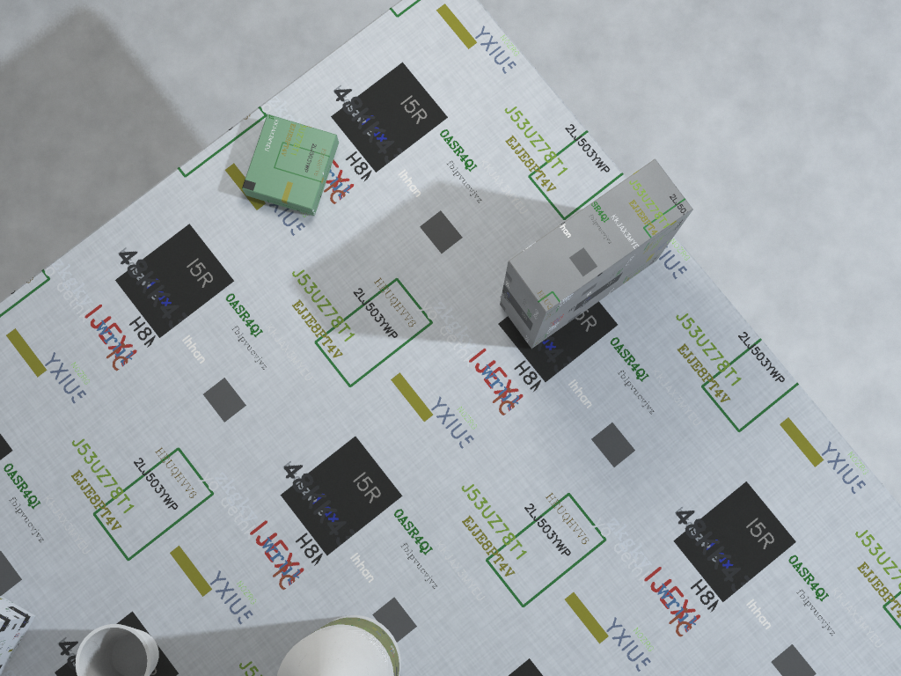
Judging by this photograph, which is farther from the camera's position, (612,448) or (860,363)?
(860,363)

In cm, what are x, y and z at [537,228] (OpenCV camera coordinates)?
(8.5, -10.7, 135.5)

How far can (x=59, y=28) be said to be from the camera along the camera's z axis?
80.58 inches

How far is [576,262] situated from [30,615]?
23.91 inches

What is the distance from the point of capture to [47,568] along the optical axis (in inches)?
51.46

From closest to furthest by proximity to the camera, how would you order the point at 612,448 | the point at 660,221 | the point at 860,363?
the point at 660,221
the point at 612,448
the point at 860,363

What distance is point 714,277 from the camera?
1.99 metres

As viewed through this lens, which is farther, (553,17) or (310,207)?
(553,17)

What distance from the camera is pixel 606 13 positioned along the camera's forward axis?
2049mm

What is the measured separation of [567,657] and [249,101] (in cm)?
105.8

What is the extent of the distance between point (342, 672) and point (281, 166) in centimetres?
52.4

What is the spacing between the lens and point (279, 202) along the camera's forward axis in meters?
1.34

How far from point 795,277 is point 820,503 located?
2.400 ft

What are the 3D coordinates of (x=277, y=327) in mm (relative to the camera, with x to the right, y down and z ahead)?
(-167, -10, 1340)

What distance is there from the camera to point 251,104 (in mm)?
2029

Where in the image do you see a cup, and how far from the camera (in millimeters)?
(117, 652), 1291 millimeters

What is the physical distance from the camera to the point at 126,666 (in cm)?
128.9

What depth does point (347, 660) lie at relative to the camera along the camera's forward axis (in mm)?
1036
